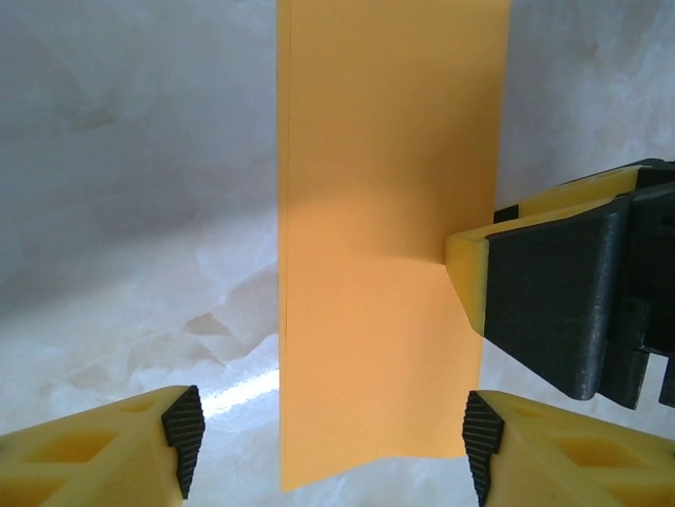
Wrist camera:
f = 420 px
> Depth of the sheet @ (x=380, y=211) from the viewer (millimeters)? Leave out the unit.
167
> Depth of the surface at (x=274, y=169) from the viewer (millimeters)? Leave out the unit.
144
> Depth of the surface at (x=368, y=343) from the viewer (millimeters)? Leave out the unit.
175
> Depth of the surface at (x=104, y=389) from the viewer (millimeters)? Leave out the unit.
128
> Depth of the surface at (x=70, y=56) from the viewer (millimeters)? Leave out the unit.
111
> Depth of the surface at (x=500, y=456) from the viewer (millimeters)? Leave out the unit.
79
